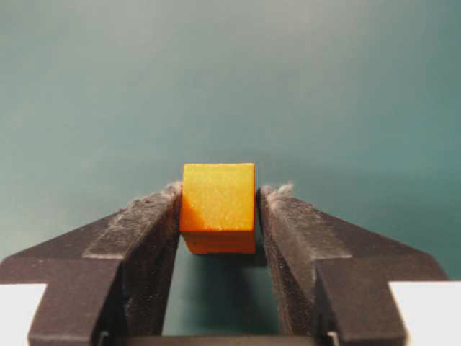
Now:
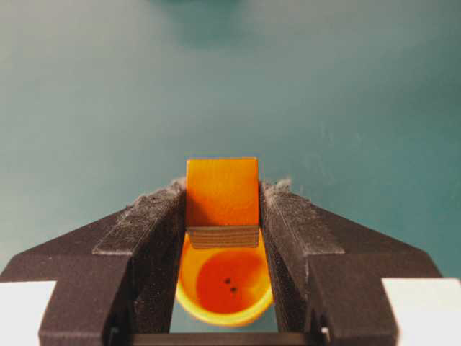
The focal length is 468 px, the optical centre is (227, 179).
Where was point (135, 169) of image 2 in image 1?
out of view
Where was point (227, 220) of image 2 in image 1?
moved
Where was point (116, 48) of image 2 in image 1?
[437, 28]
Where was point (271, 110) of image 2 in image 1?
out of view
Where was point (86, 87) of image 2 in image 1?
[382, 91]
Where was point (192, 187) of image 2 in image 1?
moved
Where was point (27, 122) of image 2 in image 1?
[268, 138]
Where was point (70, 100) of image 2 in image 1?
[351, 110]
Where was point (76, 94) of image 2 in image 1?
[364, 101]
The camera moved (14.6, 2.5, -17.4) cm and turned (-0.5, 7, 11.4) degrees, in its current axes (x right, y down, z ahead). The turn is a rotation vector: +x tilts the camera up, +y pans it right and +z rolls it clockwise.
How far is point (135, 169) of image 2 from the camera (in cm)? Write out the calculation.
In image 1: out of view, so can't triangulate
Depth ≈ 34.1 cm
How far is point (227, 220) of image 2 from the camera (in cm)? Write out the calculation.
In image 1: it moved, so can't triangulate
Depth ≈ 15.5 cm
